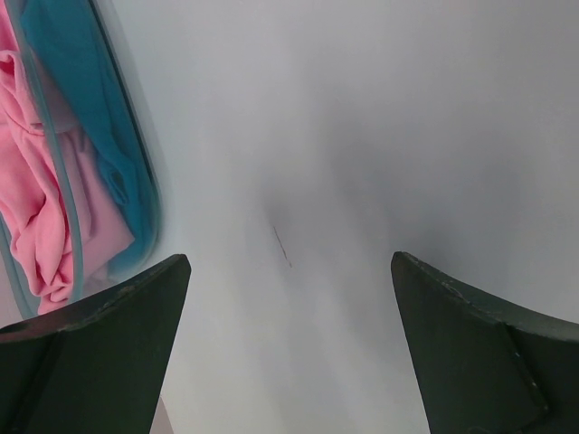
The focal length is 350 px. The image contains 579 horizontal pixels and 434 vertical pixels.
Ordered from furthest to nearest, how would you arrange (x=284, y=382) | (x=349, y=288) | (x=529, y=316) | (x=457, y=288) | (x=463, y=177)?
(x=284, y=382)
(x=349, y=288)
(x=463, y=177)
(x=457, y=288)
(x=529, y=316)

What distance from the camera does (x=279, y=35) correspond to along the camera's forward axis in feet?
0.593

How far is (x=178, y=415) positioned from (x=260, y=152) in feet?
0.915

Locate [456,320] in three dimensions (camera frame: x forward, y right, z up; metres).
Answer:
(0.092, 0.043, -0.026)

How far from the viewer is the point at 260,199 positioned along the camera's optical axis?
21.0 centimetres

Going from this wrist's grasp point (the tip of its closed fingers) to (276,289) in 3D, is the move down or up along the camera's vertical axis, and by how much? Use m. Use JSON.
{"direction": "down", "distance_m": 0.025}

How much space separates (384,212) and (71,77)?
9.60 inches

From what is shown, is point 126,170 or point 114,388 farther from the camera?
point 126,170

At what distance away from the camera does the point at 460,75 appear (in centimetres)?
12.9

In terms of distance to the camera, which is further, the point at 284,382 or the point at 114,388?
the point at 284,382

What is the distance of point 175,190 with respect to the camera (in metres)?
0.271

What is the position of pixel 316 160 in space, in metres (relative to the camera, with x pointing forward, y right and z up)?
(0.178, 0.012, 0.030)

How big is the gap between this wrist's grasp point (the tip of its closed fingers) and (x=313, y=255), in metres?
0.043

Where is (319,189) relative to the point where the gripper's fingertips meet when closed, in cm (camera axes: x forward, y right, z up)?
(3.1, 1.6, 3.3)

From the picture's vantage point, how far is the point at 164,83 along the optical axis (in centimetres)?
25.9

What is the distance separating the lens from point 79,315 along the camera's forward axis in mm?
84

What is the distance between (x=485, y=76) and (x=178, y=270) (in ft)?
0.439

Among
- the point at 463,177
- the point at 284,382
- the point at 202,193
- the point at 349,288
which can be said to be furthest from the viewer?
the point at 202,193

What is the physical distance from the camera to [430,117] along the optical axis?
138 millimetres

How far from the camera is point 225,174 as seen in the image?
228 millimetres

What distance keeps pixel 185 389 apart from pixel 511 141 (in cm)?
31.6

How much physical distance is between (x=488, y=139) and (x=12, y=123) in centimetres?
28.7

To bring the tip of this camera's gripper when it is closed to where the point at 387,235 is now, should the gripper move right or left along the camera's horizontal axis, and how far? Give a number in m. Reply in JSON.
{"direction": "right", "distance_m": 0.045}

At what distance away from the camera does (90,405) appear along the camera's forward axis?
3.08 inches

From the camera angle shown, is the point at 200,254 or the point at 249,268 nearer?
the point at 249,268

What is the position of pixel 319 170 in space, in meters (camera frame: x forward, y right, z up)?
(0.178, 0.014, 0.025)

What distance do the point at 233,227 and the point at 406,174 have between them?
0.122 metres
